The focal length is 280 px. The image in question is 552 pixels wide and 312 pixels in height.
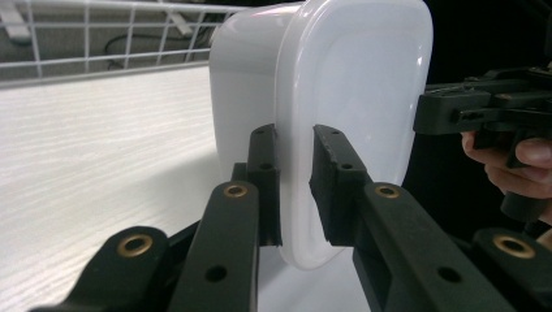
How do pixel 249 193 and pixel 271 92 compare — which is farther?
pixel 271 92

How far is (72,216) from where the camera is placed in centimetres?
30.1

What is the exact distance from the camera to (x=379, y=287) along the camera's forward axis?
2.55 inches

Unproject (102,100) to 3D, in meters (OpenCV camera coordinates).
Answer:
(-0.250, -0.079, 0.405)

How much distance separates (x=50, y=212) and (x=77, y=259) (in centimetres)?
6.1

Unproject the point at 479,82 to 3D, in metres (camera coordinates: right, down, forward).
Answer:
(0.147, -0.052, 0.201)

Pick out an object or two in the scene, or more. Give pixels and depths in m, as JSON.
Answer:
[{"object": "container", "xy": [339, 103], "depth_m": 0.150}]

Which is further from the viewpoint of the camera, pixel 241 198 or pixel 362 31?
pixel 362 31

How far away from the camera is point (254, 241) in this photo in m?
0.056

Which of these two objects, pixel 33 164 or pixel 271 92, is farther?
pixel 33 164

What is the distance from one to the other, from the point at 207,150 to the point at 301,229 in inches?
12.89

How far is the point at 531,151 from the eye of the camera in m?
0.167

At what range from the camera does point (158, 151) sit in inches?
15.63

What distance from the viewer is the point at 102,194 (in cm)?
32.9

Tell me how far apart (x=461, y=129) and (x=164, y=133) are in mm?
373

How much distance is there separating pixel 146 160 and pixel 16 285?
0.586ft

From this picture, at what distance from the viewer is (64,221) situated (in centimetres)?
29.6

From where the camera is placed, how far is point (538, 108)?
5.96 inches
